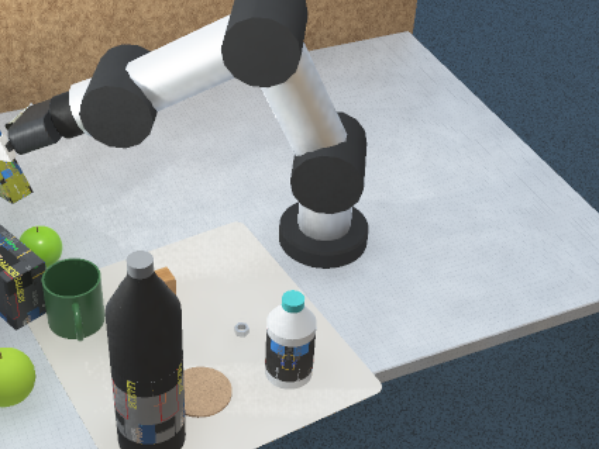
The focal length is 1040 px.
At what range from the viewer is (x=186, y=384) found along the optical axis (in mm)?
1409

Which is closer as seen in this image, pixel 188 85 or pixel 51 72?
pixel 188 85

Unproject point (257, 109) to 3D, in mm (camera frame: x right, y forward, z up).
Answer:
(-79, 1940, 216)

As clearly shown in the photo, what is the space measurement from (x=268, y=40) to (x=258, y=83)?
0.070 metres

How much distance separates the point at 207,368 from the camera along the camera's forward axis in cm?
143.5

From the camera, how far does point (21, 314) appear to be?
1467 millimetres

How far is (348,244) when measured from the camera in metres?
1.605

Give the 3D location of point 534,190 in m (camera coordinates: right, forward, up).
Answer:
(0.404, 1.790, 0.058)

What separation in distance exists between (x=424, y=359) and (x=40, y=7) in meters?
0.906

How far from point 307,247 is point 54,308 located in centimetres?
39.7

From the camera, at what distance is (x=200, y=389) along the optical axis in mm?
1405

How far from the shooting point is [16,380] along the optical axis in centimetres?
133.1

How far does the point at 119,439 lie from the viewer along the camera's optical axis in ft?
4.325

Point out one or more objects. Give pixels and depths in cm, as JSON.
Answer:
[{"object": "bottle", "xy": [147, 363], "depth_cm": 119.1}, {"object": "mug", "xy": [73, 310], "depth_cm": 141.3}, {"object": "box", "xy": [10, 272], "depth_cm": 142.8}]

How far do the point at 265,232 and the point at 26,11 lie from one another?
58.0 cm

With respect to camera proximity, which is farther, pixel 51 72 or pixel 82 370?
pixel 51 72

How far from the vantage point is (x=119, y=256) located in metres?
1.608
